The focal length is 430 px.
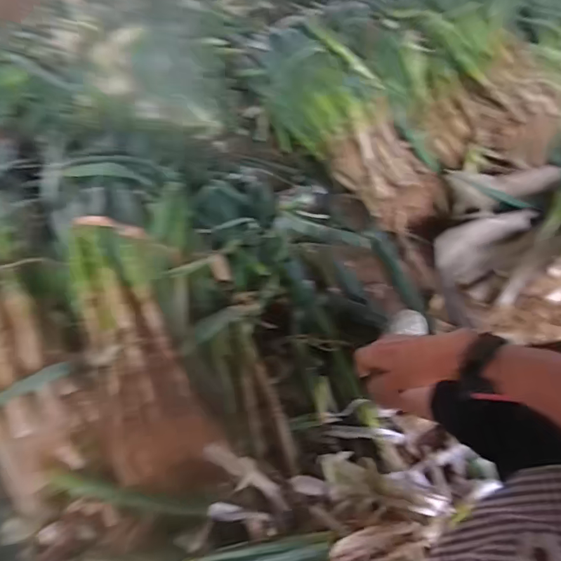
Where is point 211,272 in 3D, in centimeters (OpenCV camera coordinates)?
(-15.8, -1.8, 98.0)

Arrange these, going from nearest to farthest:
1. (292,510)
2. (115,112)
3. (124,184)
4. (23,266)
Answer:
(292,510)
(23,266)
(124,184)
(115,112)

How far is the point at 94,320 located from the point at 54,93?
3.581 ft

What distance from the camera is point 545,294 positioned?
3.223 feet

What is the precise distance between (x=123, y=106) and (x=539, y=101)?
133.3 cm

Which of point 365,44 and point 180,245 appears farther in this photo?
point 365,44

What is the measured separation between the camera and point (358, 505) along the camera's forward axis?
0.702 meters

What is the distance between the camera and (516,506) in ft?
1.349

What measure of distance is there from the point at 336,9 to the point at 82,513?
1814mm

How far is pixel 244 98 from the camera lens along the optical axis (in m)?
1.712

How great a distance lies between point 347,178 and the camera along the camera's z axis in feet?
4.223

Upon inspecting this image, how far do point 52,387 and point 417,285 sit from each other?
84.2 cm

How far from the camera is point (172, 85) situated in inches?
62.85

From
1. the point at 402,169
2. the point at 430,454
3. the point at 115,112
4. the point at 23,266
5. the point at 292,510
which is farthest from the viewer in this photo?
the point at 115,112

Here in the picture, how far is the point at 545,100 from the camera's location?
1.285 metres

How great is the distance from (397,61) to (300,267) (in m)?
0.843

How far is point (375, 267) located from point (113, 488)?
783mm

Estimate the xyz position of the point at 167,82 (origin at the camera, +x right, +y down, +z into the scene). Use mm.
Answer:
(-422, -739, 1590)

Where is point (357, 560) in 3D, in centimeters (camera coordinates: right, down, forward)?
(11.7, 42.4, 64.7)

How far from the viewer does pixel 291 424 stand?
0.857 metres

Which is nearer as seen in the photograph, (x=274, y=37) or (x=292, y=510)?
(x=292, y=510)

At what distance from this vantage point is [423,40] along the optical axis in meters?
1.473

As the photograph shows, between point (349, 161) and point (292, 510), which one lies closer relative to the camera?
point (292, 510)
